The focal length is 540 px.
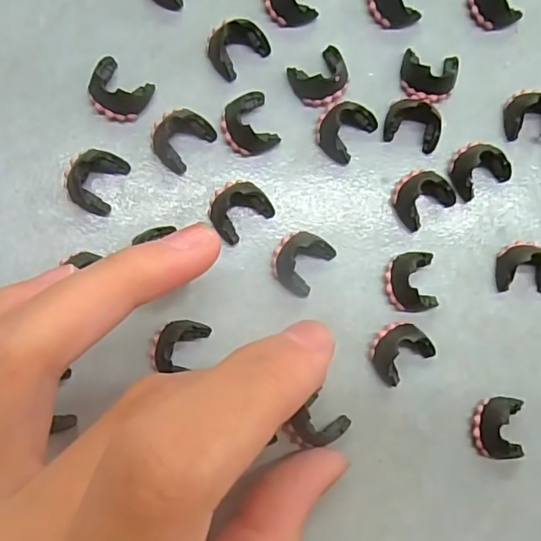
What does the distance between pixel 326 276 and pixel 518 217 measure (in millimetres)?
58

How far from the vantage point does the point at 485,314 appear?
0.149 m

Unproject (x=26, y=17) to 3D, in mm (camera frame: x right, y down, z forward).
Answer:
(-66, -68, 145)

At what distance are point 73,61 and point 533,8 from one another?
132 millimetres

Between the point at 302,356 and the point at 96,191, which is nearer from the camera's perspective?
the point at 302,356

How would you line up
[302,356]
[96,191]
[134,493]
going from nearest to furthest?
[134,493] → [302,356] → [96,191]

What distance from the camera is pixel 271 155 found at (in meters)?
0.148

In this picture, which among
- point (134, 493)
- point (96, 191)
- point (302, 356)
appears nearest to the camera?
point (134, 493)

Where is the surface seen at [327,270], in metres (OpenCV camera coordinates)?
(0.015, 0.000, 0.146)

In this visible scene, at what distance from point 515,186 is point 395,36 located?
5.5 centimetres

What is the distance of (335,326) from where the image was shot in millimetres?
145

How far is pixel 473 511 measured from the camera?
0.471 feet

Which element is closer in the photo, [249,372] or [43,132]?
[249,372]

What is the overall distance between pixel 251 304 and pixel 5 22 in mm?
100

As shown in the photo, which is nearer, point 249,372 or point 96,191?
point 249,372

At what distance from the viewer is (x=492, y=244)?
0.151 m

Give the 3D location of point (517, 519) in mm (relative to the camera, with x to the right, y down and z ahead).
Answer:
(66, 67, 144)

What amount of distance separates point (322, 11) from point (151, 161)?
64 mm

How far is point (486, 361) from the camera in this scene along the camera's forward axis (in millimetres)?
148

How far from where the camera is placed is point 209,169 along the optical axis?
14.6 cm

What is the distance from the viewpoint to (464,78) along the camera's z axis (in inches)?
6.10

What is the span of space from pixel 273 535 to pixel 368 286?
6.6cm

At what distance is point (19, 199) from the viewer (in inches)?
5.48
